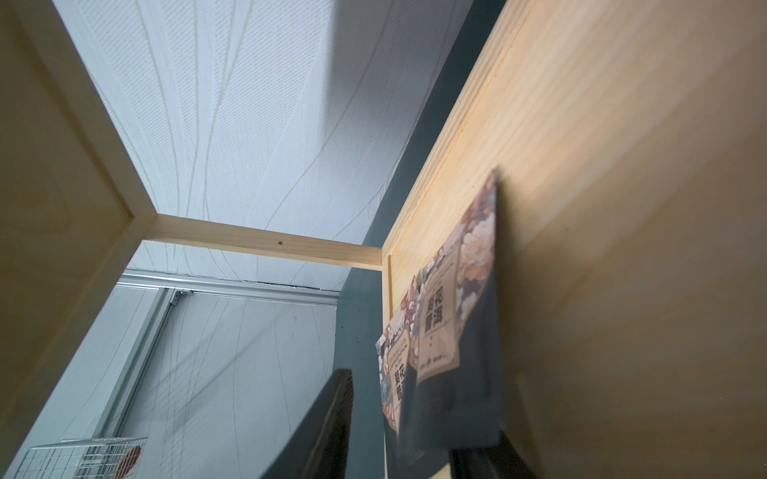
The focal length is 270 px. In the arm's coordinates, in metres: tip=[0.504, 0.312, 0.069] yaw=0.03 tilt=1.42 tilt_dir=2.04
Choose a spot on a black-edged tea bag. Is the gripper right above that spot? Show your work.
Black-edged tea bag: at (451, 406)
Spot straight below the gripper: (483, 393)
Error right in the picture ≈ 0.017 m (measured parallel to the ground, though from here the point appears left of the landing spot)
Error up in the picture ≈ -0.007 m
Picture right, in the arm's axes = (cos(yaw), sin(yaw)) = (cos(0.03), sin(0.03)) = (1.000, 0.030)
Picture up, in the arm's axes = (-sin(yaw), cos(yaw)) = (-0.030, 1.000)
Move = error right * picture right + error up * picture up = 0.017 * (1.000, 0.030) + (-0.007) * (-0.030, 1.000) = (0.017, -0.006) m
Target = tip + move = (0.504, 0.312) + (0.017, -0.006) = (0.521, 0.306) m
Distance to move = sqrt(0.017^2 + (-0.006)^2) = 0.018 m
Lined up (within 0.02 m)? 0.018 < 0.02, so yes
